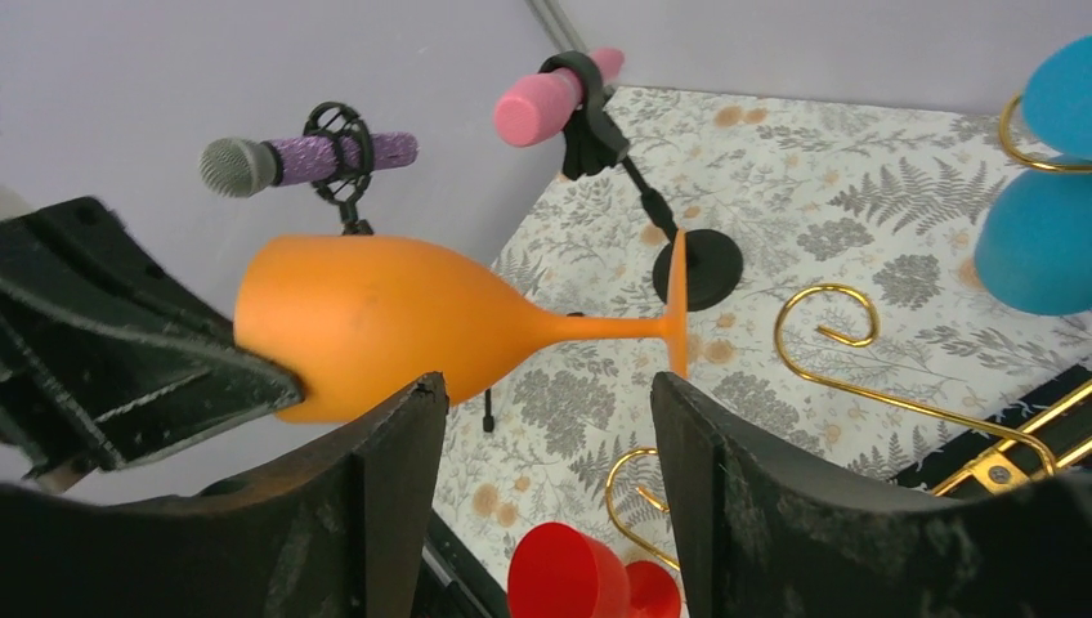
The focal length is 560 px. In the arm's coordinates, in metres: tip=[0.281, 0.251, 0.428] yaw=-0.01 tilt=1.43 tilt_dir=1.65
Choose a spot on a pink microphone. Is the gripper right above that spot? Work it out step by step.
Pink microphone: at (536, 106)
Going straight down, the gripper lands at: (829, 554)
Error right in the image ≈ -0.064 m
Error up in the image ≈ 0.243 m
Image right, in the arm's axes = (cos(yaw), sin(yaw)) = (cos(-0.01), sin(-0.01)) = (1.000, -0.010)
Image up, in the arm's axes = (-sin(yaw), cos(yaw)) = (0.010, 1.000)
Move = error right × image right + error up × image up = -0.064 × (1.000, -0.010) + 0.243 × (0.010, 1.000) = (-0.062, 0.244) m
New position = tip + move = (0.281, 0.251) + (-0.062, 0.244) = (0.219, 0.495) m
Distance to move = √((-0.062)² + 0.244²) = 0.252 m
Lined up (within 0.02 m)? 0.252 ≥ 0.02, so no
